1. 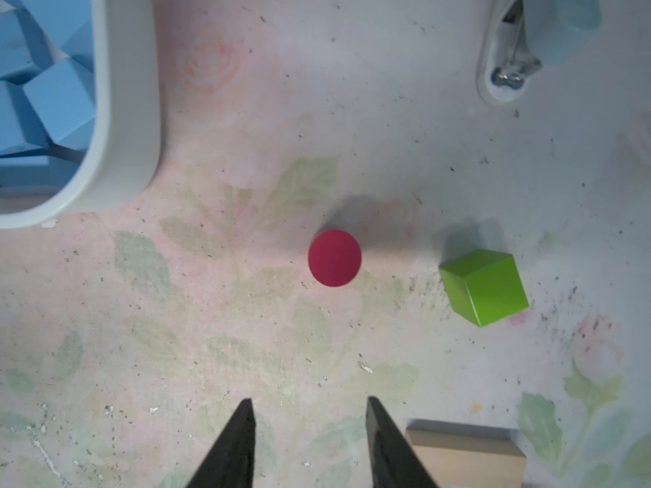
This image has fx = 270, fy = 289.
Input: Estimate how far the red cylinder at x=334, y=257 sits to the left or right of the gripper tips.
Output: 16 millimetres to the right
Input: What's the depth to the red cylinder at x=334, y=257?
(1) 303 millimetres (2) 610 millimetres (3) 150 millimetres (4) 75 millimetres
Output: 3
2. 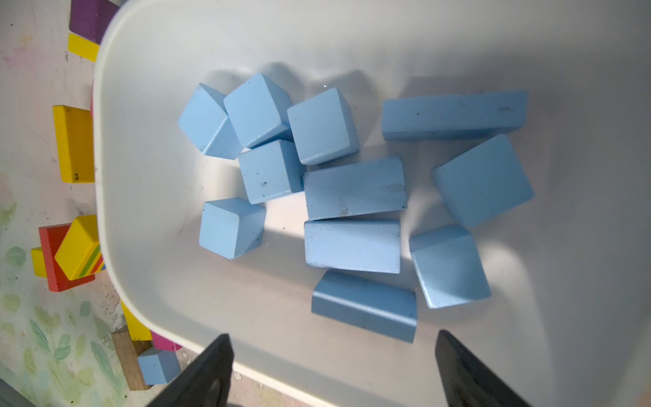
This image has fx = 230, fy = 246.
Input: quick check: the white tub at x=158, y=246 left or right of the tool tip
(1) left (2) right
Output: 1
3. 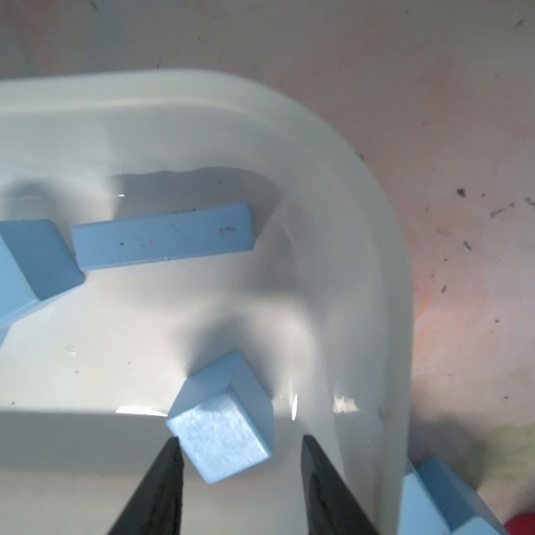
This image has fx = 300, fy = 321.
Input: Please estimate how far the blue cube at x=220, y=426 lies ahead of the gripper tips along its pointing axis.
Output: 14 millimetres
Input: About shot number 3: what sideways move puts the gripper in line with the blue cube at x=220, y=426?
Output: 6 millimetres to the left
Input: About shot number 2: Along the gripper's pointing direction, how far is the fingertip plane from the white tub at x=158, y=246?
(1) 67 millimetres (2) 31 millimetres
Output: 1
